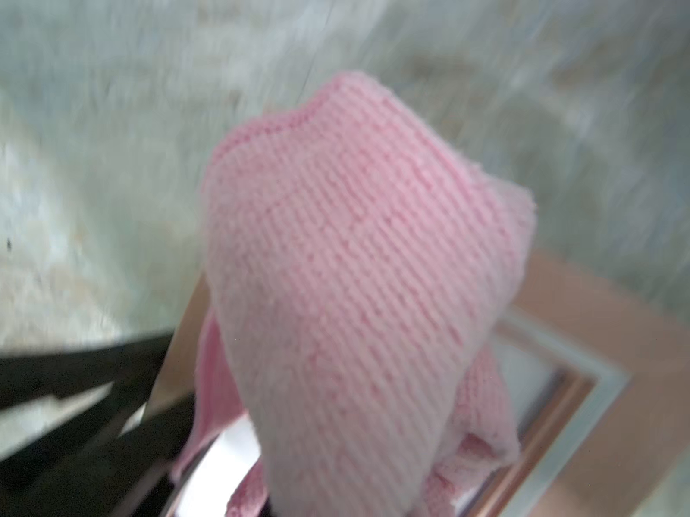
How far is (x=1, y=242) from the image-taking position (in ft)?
0.474

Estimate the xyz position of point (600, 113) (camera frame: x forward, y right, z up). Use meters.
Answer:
(0.091, 0.074, 0.040)

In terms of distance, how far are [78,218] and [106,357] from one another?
0.294ft

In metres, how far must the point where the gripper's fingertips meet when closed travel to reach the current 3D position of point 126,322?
0.112

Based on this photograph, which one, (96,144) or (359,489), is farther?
(96,144)

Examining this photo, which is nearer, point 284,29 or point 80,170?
point 284,29

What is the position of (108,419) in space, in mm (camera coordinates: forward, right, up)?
(94, -82, -52)

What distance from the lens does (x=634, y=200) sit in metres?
0.093

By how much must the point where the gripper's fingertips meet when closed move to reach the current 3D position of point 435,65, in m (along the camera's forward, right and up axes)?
(0.003, 0.037, 0.109)

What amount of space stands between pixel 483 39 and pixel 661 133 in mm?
56

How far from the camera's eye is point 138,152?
0.125 metres

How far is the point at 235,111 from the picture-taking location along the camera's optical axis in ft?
0.377

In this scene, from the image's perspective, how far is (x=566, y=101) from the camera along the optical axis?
3.64 inches

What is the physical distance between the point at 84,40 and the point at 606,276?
0.227 m

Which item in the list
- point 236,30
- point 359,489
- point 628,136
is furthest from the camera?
point 236,30

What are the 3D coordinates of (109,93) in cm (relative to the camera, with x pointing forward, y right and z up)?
(12.4, -10.9, 7.1)

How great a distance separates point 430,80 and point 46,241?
0.195 metres

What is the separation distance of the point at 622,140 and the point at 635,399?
0.069m

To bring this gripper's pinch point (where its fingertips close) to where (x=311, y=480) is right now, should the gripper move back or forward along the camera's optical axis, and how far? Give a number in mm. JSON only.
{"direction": "back", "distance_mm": 43}

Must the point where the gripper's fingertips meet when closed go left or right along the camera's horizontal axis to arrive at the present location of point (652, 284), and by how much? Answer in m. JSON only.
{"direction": "right", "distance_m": 0.099}

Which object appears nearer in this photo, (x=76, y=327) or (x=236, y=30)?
(x=236, y=30)

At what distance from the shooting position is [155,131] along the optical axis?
0.122 m

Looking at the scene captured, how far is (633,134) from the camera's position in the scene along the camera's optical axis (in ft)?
0.297

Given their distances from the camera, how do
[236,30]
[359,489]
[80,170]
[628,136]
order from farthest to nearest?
[80,170], [236,30], [628,136], [359,489]

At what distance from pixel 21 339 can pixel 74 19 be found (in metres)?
0.162

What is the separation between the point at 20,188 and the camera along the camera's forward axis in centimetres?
13.9

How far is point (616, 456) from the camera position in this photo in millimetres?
93
